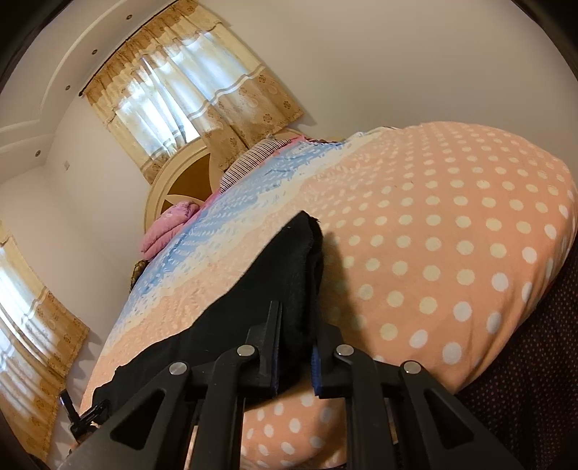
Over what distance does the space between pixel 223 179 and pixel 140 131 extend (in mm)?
1049

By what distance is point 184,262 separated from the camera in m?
0.733

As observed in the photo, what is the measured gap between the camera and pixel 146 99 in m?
1.372

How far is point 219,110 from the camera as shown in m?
1.533

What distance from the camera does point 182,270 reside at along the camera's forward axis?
0.679 m

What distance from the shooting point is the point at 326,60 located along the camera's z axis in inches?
55.39

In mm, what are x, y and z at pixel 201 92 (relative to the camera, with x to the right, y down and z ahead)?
(-759, -1334, 1430)

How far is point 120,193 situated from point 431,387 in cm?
257.3

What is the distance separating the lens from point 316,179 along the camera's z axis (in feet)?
1.347

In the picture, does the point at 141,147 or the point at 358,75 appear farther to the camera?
the point at 141,147

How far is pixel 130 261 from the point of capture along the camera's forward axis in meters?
2.104

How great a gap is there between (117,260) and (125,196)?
2.712ft

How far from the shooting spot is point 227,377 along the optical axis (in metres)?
0.060

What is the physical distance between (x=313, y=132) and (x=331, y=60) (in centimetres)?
72.9

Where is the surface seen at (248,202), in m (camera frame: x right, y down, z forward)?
(-0.143, -0.161, 0.740)

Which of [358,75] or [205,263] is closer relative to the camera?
[205,263]

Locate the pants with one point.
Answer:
(274,282)
